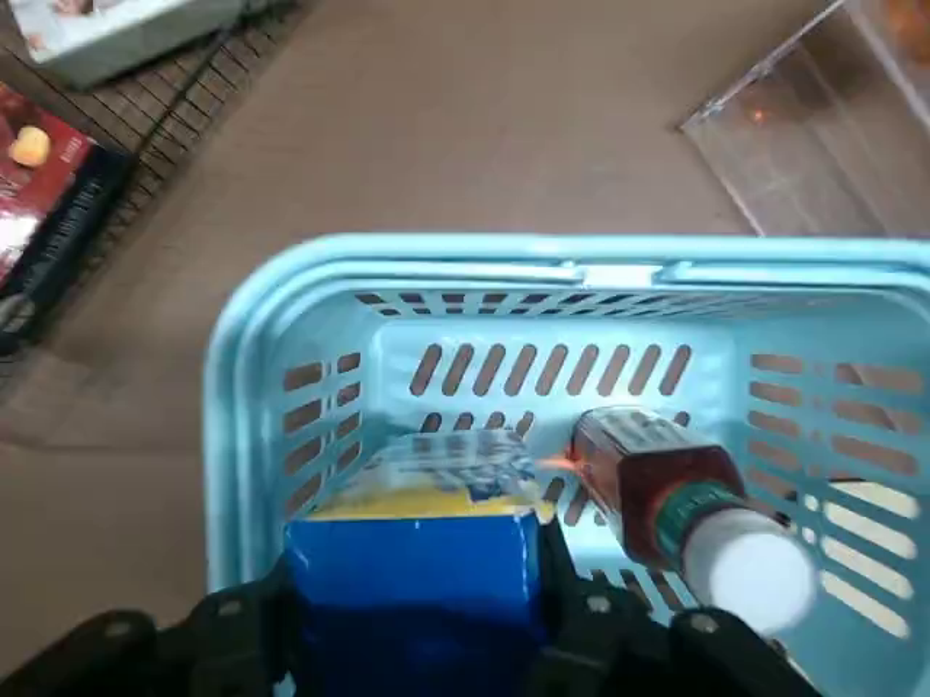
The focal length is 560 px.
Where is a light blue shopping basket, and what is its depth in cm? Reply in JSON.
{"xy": [786, 347], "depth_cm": 33.3}
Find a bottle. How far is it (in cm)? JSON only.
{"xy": [666, 487], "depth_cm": 25.6}
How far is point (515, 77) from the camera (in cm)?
38.0
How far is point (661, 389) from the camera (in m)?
0.395
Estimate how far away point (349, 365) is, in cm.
34.4
